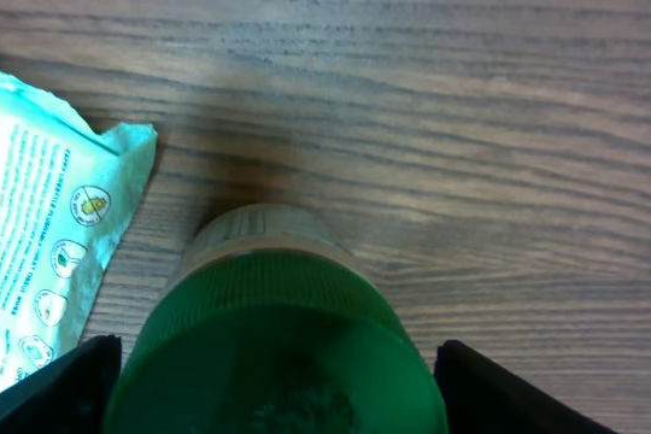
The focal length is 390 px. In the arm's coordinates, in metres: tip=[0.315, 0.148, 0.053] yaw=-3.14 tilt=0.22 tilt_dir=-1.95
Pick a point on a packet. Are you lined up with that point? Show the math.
Packet: at (22, 186)
Going straight down, the gripper lands at: (267, 271)
Offset right in the image: about -0.074 m
Offset up in the image: about 0.037 m
Image right, in the arm's axes = (cos(yaw), sin(yaw)) = (cos(-3.14), sin(-3.14)) = (-1.000, -0.002)
Image up, in the arm's axes = (-sin(yaw), cos(yaw)) = (0.002, -1.000)
Move = offset right * image right + offset up * image up = -0.074 * (-1.000, -0.002) + 0.037 * (0.002, -1.000) = (0.074, -0.037) m
New position = tip + move = (0.315, 0.148) + (0.074, -0.037) = (0.389, 0.111) m
Distance to move = sqrt(0.074^2 + (-0.037)^2) = 0.083 m
Lined up (within 0.02 m)? 0.083 >= 0.02, so no
